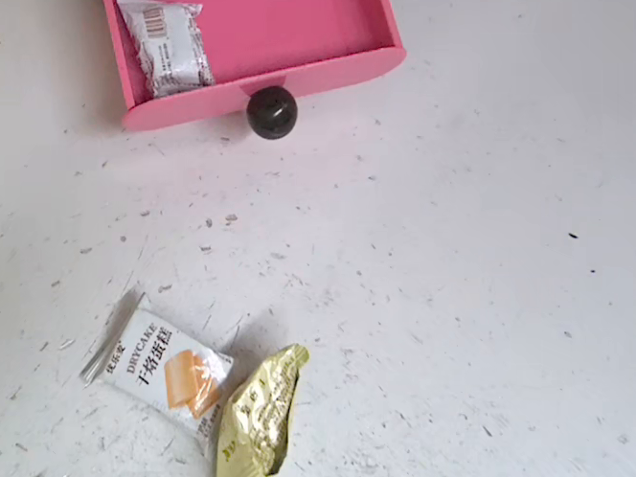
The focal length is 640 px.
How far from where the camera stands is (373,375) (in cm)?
38.3

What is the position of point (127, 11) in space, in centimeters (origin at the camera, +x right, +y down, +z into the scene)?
(-12.2, -13.7, 38.7)

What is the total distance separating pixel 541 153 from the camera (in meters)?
0.47

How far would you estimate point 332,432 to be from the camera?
0.36m

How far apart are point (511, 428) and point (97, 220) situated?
25.7 cm

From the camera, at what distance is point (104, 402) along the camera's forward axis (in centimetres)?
34.0

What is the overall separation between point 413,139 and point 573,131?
112 millimetres

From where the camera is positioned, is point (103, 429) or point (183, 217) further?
point (183, 217)

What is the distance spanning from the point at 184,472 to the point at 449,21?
35.9 centimetres

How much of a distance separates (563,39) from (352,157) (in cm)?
19.9

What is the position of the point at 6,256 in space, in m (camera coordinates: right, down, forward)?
(-0.187, 0.011, 0.357)

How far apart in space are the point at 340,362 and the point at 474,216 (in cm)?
13.0

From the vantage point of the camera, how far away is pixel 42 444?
324mm

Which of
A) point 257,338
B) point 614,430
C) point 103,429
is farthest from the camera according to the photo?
point 614,430

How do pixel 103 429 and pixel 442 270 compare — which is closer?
pixel 103 429

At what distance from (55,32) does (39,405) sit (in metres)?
0.25

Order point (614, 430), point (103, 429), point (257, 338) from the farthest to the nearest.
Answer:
point (614, 430)
point (257, 338)
point (103, 429)

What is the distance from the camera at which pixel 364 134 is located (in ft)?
1.47

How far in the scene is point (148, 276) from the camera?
1.226 feet

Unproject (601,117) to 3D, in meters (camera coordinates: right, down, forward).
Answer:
(0.188, -0.082, 0.498)

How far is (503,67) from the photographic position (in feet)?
1.64

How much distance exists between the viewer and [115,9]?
36.4 cm
